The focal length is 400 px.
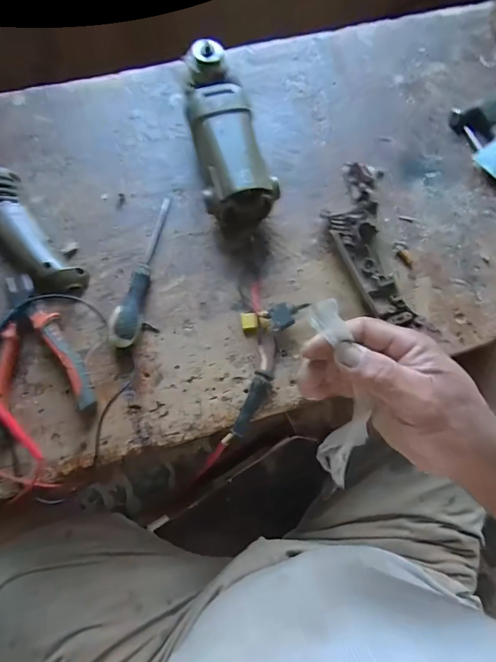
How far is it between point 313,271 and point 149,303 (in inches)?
7.17

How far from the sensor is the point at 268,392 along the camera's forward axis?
1.315 feet

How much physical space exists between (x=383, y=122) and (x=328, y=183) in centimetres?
11.9

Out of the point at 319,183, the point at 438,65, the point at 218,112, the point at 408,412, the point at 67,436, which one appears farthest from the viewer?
the point at 438,65

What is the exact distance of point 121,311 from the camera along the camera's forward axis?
1.300 ft

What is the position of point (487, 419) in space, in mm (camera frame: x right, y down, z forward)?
(154, 57, 258)

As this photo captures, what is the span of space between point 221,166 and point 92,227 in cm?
15.9

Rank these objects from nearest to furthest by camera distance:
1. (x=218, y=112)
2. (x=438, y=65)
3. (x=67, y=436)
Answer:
(x=67, y=436) → (x=218, y=112) → (x=438, y=65)

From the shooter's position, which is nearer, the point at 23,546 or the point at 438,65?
the point at 23,546

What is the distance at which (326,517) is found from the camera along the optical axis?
0.52 meters

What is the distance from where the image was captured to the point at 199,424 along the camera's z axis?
39.0 cm

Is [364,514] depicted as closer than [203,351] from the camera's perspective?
No

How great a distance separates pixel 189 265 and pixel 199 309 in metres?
0.05

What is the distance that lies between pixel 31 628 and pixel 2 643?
1.00 inches

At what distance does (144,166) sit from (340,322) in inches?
13.60

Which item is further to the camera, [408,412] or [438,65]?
[438,65]

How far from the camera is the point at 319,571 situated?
351 millimetres

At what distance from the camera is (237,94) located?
434 mm

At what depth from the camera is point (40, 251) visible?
0.42 meters

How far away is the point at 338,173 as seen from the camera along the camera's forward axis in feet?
1.59

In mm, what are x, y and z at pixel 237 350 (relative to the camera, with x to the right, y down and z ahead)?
(-10, 20, 416)

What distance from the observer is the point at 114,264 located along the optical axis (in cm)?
44.2

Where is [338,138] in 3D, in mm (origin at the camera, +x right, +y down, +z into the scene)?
(113, -240, 499)
